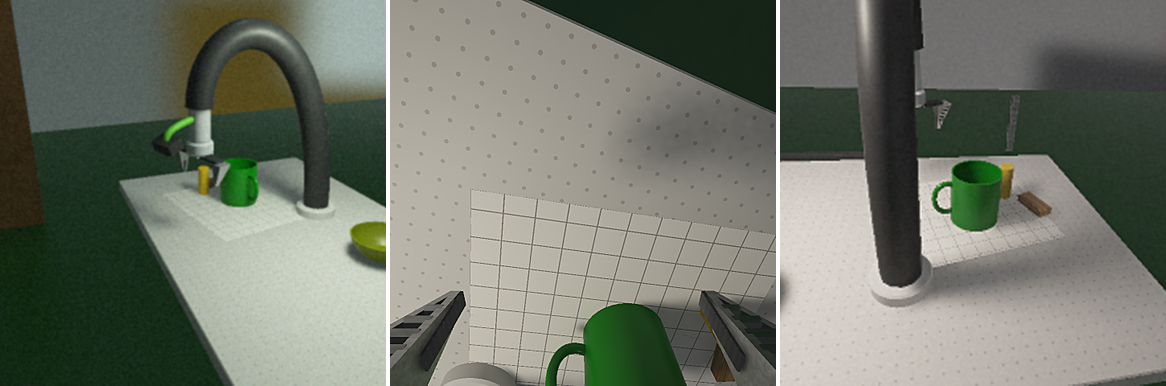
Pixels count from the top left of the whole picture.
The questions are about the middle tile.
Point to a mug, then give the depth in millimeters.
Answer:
[622,350], 212 millimeters

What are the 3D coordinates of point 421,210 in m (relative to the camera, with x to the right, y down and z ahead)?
(-0.142, 0.015, 0.213)

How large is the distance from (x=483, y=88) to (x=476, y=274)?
172 mm

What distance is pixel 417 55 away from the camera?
0.170m

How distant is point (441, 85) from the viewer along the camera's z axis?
0.178 meters

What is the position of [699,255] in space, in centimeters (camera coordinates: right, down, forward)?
(11.5, 6.1, 23.9)

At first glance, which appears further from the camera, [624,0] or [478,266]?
[624,0]

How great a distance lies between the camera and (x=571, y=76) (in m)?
0.178

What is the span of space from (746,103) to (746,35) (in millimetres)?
1043

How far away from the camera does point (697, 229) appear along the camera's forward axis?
9.01 inches

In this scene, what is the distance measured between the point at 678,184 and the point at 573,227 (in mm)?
101

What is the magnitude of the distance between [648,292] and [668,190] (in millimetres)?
113

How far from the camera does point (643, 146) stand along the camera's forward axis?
199mm

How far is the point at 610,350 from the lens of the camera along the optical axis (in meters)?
0.217

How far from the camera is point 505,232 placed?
22.3cm

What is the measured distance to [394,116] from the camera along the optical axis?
0.606 feet
